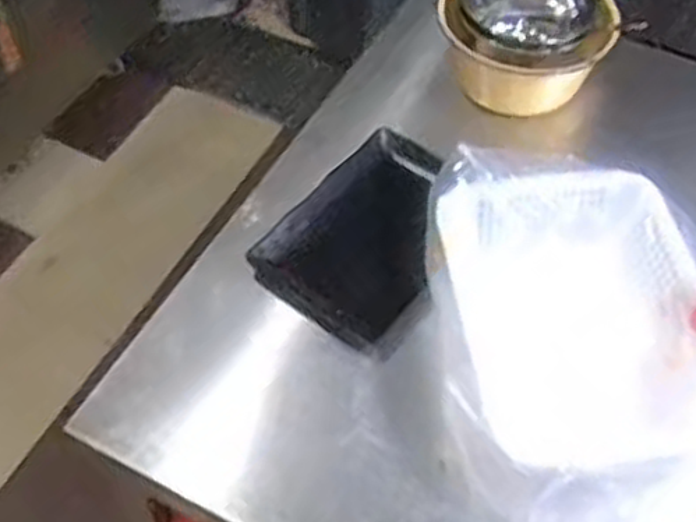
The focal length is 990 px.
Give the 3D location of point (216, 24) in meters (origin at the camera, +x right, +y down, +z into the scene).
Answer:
(-0.356, -0.643, 2.657)

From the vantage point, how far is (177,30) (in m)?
2.63

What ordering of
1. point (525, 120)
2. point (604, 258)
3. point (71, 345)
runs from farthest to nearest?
point (71, 345)
point (525, 120)
point (604, 258)

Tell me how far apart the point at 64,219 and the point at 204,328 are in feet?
3.80

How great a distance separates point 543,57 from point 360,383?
0.47 m

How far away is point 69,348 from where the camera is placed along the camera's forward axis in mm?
2070

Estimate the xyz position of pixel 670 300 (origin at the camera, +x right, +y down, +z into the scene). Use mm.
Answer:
(322, 39, 990)

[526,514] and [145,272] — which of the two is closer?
[526,514]

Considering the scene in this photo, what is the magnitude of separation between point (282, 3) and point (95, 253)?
3.055 ft

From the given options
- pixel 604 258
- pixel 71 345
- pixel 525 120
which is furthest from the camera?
pixel 71 345

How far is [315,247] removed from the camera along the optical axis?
1.08 metres

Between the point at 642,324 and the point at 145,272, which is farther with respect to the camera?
the point at 145,272

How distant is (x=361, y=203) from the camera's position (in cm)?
110.7

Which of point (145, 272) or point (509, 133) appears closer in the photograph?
point (509, 133)

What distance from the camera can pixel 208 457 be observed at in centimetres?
93.0

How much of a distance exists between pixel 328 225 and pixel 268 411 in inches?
9.19

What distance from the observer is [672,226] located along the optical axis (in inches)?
39.68

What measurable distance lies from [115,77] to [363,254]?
167.5 centimetres

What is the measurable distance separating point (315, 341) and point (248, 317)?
75 millimetres

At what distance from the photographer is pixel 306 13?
2615mm

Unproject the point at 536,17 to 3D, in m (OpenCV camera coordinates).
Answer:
(0.245, -0.317, 1.276)

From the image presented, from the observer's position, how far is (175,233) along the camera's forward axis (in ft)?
6.85

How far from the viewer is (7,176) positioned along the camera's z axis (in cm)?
228.6
